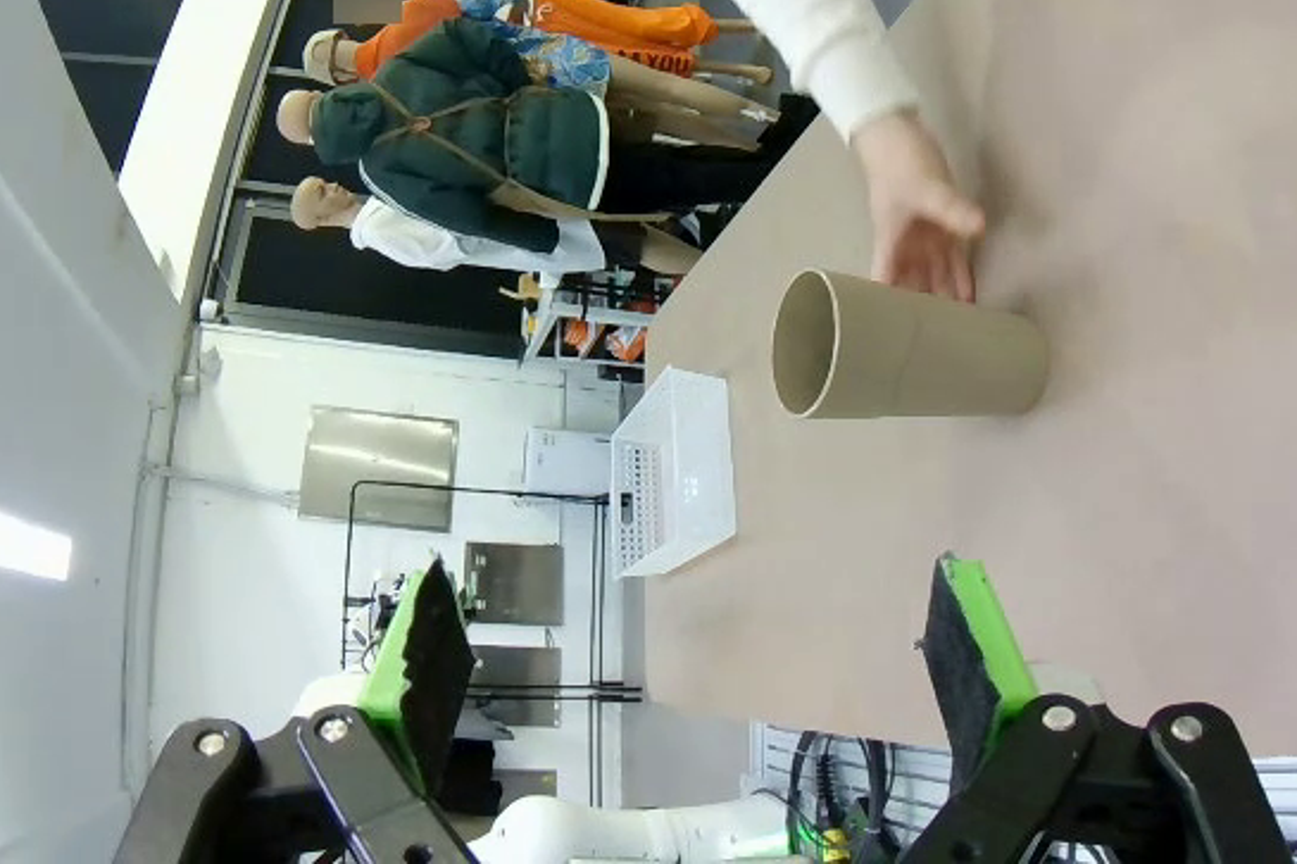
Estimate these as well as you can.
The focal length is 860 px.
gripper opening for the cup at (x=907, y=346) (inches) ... 3
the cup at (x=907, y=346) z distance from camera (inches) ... 18
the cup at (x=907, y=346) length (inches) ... 7
